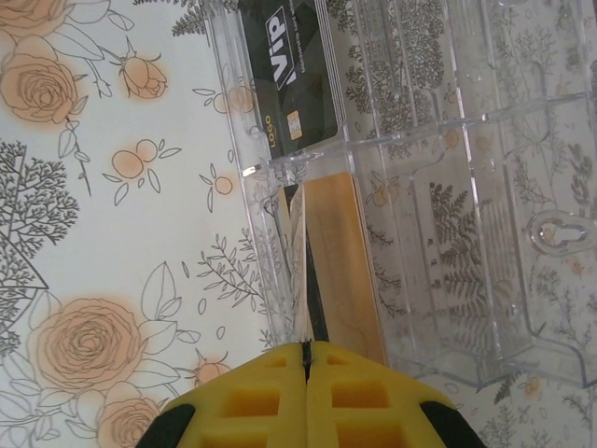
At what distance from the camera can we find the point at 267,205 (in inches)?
7.11

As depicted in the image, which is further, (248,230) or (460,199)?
(460,199)

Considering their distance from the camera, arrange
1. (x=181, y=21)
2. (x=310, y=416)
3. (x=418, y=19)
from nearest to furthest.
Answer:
(x=310, y=416) < (x=181, y=21) < (x=418, y=19)

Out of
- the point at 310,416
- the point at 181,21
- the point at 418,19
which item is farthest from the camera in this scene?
the point at 418,19

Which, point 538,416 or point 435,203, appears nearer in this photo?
point 435,203

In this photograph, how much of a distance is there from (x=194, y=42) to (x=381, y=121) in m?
0.11

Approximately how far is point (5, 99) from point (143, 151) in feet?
0.17

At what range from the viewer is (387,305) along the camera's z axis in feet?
0.68

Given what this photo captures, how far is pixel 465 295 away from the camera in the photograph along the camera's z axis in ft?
0.76

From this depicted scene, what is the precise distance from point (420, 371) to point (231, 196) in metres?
0.15

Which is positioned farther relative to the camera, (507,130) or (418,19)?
(507,130)

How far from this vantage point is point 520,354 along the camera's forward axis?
0.820ft

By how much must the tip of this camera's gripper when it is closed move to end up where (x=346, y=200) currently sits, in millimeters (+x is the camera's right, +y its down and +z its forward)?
(16, -45, 46)

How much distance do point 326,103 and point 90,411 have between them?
0.16 metres

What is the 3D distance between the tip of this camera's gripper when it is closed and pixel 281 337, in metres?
0.09

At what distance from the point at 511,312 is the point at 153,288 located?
8.99 inches

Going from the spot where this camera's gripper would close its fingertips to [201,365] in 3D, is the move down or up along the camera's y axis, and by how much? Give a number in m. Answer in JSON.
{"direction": "down", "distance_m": 0.030}

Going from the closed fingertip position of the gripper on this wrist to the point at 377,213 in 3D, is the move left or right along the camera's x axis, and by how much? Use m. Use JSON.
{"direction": "right", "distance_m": 0.042}

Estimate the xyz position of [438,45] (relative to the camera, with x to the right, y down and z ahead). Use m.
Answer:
(0.085, -0.110, 0.223)

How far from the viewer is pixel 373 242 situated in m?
0.20

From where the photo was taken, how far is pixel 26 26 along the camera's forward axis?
0.14m

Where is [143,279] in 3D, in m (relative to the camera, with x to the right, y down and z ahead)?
(-0.069, 0.025, 0.159)

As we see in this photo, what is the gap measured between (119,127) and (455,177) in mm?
190

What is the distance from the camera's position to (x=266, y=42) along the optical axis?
0.522ft

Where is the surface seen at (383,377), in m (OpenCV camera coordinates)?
(0.016, 0.030, 0.071)

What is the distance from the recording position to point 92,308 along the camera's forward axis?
0.15 m

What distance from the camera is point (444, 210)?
22.4cm
